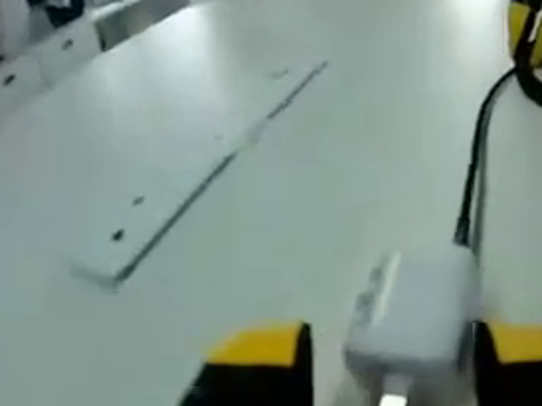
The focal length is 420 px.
Question: I'd like to know the distance between the broad white round table near x=42, y=153 and pixel x=64, y=72. Answer in millimetres. Reply in plain English.
Answer: In the real scene, the broad white round table near x=42, y=153 and pixel x=64, y=72 are separated by 1947 mm, point to point.

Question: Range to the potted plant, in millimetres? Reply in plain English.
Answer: I don't see the potted plant anywhere in the frame.

Question: What's the distance to pixel x=161, y=216 from the camera position, in millimetres? Reply in plain English.
Answer: Pixel x=161, y=216 appears at a camera distance of 261 mm.

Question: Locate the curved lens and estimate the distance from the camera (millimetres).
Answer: The camera can't see the curved lens from here.

